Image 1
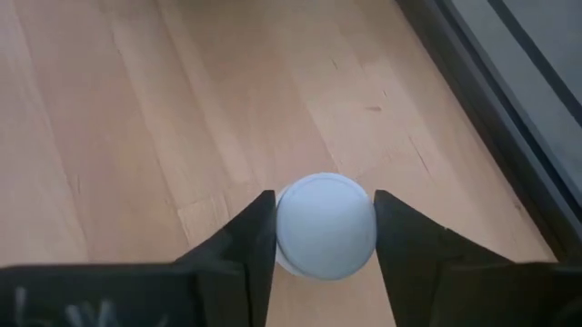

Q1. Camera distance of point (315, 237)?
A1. About 92 millimetres

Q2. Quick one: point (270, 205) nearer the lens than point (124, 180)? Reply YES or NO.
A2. YES

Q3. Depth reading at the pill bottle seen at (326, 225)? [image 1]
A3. About 93 millimetres

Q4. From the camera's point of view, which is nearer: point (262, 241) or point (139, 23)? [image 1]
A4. Point (262, 241)

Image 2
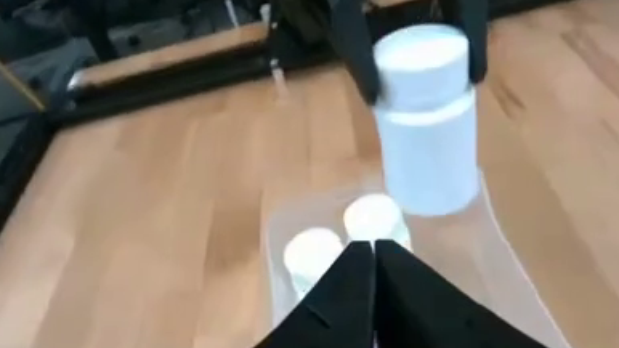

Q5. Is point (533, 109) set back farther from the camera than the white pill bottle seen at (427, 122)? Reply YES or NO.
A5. YES

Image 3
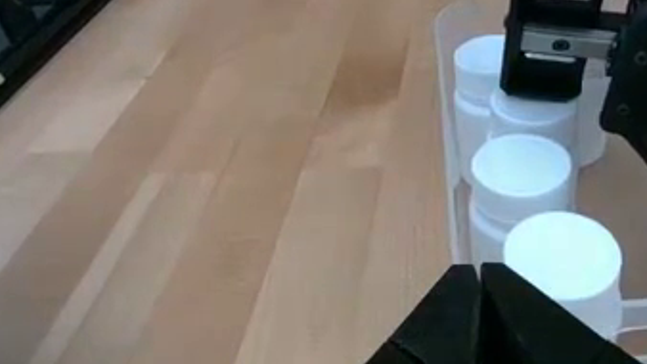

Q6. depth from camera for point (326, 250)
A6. About 307 millimetres

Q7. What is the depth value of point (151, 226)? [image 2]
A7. About 490 millimetres

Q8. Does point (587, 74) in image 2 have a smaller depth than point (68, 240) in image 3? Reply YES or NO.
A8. NO

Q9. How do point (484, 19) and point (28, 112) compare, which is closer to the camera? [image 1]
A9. Point (28, 112)

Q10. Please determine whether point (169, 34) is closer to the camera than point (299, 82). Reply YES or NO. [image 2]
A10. NO

